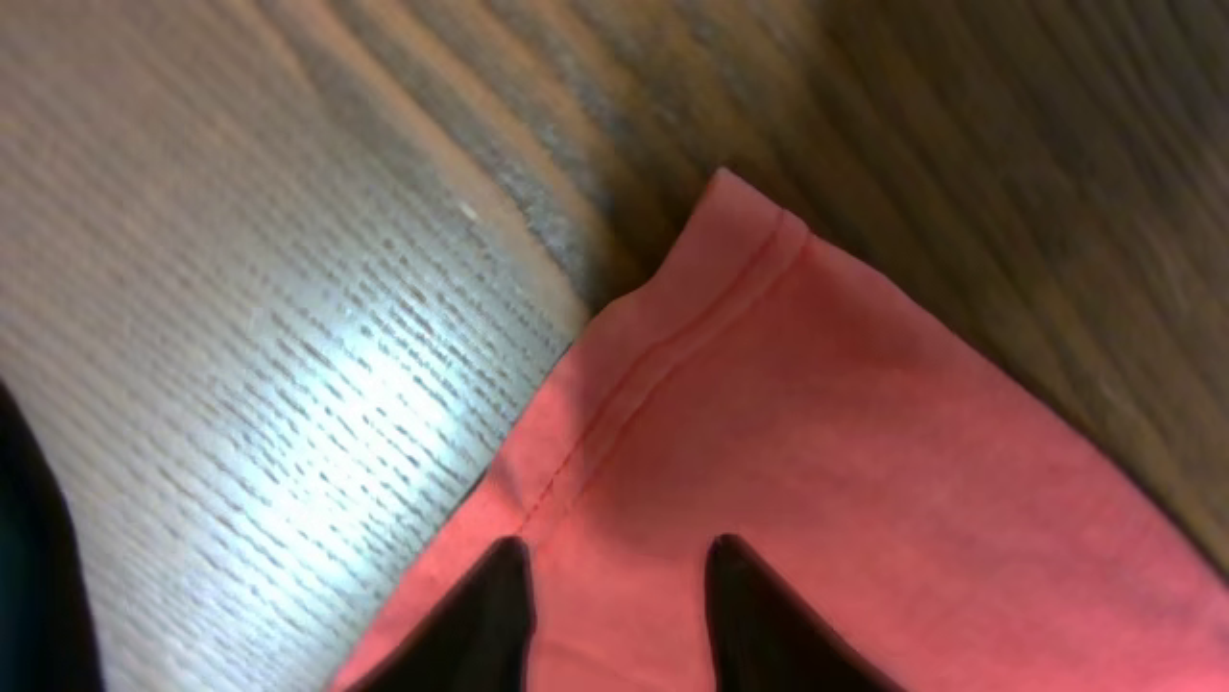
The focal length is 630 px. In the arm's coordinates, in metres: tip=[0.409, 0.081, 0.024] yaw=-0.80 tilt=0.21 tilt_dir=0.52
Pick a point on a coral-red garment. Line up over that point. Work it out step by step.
Coral-red garment: pixel (765, 406)
Where the gripper would land: (606, 469)
Offset right in the picture: about 0.032 m
Offset up in the picture: about 0.014 m
Picture right, in the arm's axes = (cos(yaw), sin(yaw)) = (cos(-0.80), sin(-0.80)) = (0.697, -0.717)
Picture up, in the arm's axes = (-sin(yaw), cos(yaw)) = (0.717, 0.697)
Move = offset right * picture right + offset up * picture up = 0.032 * (0.697, -0.717) + 0.014 * (0.717, 0.697) = (0.032, -0.013) m
New position = tip + move = (0.409, 0.081) + (0.032, -0.013) = (0.441, 0.068) m
Length of the move = sqrt(0.032^2 + (-0.013)^2) = 0.035 m
Already lined up (within 0.02 m)? 0.035 >= 0.02, so no
